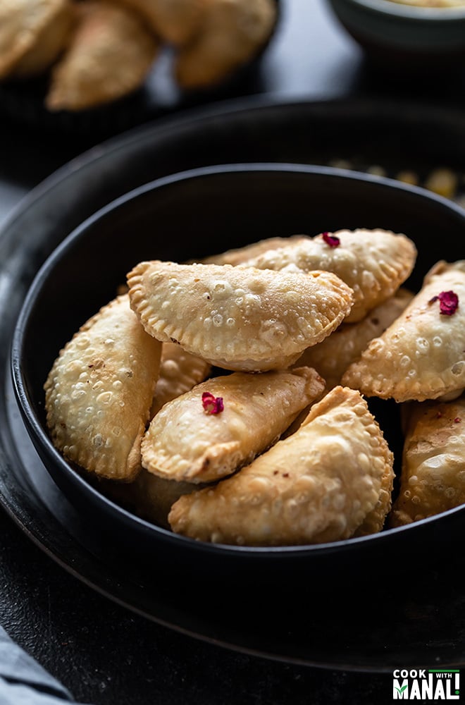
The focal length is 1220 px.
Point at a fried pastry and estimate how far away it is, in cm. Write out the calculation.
Position in the image: (237, 311)
Edges: (132, 300), (341, 319)
Size in pixels = sqrt((341 - 132)**2 + (319 - 300)**2) = 210 px
Actual size ~ 9.0 cm
Distance = focal length * actual size / size in pixels = 1220 * 9.0 / 210 = 52.3 cm
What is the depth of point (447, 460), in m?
0.519
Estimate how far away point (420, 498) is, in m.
0.518
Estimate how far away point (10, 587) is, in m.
0.549
